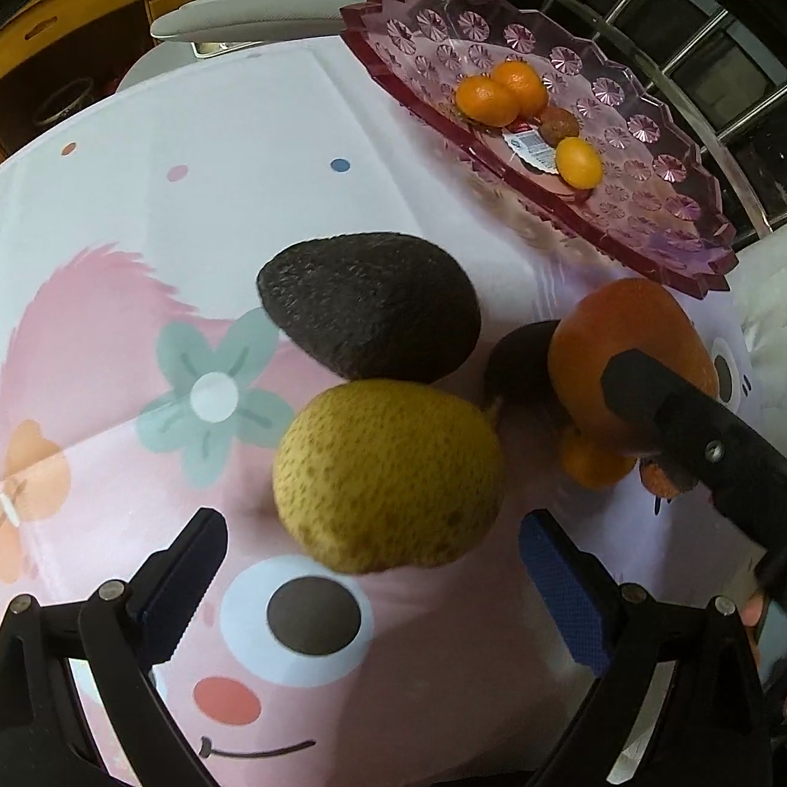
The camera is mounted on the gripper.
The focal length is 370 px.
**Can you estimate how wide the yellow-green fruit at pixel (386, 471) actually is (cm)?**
around 7 centimeters

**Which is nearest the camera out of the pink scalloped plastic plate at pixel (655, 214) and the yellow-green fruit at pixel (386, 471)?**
the yellow-green fruit

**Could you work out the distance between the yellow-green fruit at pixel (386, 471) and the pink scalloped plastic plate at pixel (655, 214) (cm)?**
around 26 centimeters

